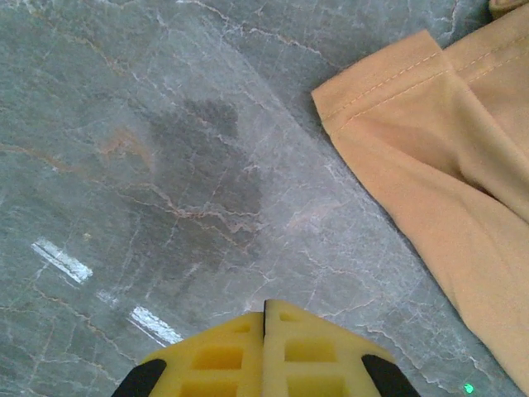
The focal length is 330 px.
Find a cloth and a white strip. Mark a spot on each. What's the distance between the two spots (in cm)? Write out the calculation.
Cloth: pixel (426, 121), depth ≈ 13.1 cm
White strip: pixel (67, 264), depth ≈ 12.0 cm
Difference across the image ≈ 15.0 cm
Depth difference = 13.1 - 12.0 = 1.1 cm
Distance = √(difference across the image² + depth difference²) = √(15.0² + 1.1²) = 15.0 cm
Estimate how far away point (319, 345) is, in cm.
6.6
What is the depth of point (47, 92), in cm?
10.8
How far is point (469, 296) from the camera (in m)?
0.156
